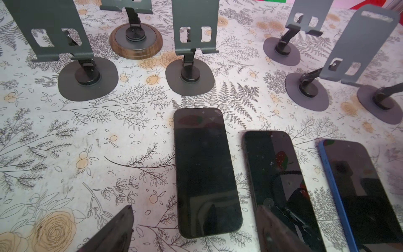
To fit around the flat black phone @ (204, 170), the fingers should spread 7.1 cm.
